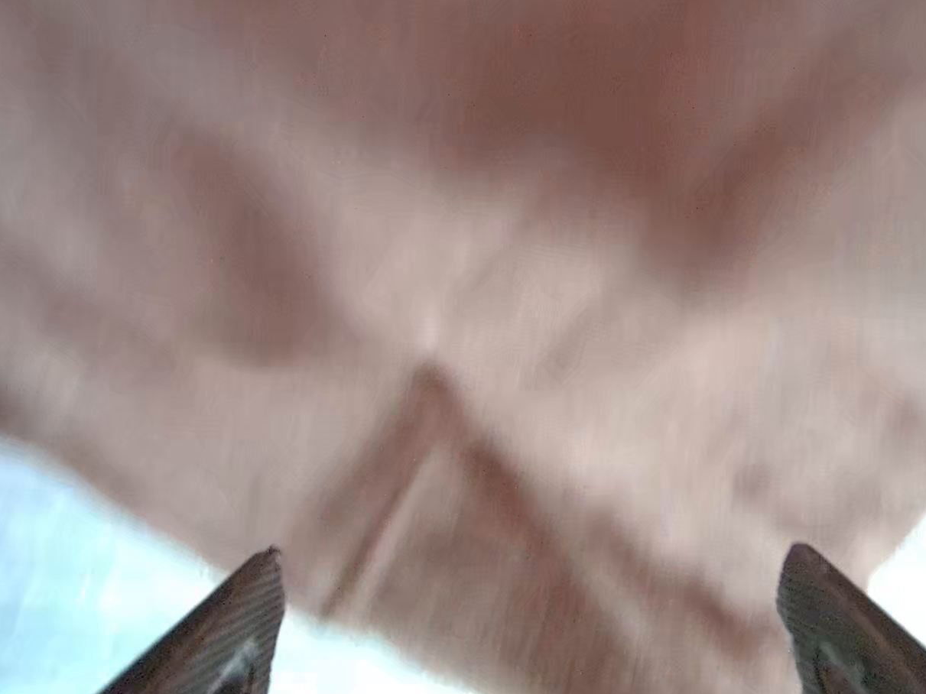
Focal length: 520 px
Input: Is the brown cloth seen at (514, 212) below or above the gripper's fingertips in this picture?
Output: The brown cloth seen at (514, 212) appears above the gripper's fingertips in the picture.
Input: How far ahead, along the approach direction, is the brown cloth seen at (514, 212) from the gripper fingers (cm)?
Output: Projected onto the approach axis, the distance from the fingertips to the brown cloth comes to 7.9 centimetres.
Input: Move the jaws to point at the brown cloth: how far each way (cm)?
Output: To face the brown cloth head-on, the hand should translate 0.3 centimetres to the left and 3.9 centimetres up.
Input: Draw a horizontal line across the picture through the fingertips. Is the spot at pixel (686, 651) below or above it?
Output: The spot at pixel (686, 651) appears below the fingertips in the picture.
